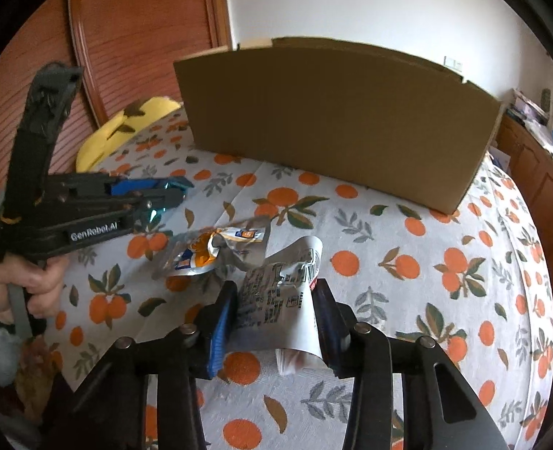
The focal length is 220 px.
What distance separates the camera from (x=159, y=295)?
0.137 meters

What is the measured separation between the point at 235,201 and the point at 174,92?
0.887 metres

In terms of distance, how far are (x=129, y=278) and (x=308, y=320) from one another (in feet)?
0.468

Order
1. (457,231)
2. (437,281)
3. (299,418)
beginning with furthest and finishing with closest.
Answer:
1. (457,231)
2. (437,281)
3. (299,418)

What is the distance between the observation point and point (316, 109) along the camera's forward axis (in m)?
0.161

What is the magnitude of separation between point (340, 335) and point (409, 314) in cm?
8.4

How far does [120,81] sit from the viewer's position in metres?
0.515

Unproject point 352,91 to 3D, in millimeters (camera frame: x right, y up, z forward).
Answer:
(56, 97, 136)

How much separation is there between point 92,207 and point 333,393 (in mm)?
180

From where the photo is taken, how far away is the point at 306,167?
21.4 cm

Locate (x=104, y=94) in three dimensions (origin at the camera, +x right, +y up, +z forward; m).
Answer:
(-0.569, 0.436, 0.479)

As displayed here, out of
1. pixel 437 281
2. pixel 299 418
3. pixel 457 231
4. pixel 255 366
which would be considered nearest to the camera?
pixel 299 418

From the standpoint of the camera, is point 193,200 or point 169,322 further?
point 193,200

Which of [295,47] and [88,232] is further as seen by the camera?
[295,47]

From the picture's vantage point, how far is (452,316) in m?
0.110

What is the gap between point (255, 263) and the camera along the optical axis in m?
0.132

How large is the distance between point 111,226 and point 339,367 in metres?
0.134

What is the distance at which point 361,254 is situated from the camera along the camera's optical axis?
152 millimetres

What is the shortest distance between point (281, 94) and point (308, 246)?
128 mm

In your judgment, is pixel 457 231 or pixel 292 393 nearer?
pixel 292 393

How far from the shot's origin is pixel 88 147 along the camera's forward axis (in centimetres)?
41.6

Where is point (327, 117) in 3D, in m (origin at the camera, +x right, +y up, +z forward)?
(0.041, 0.087, 0.162)

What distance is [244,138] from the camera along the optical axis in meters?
0.219
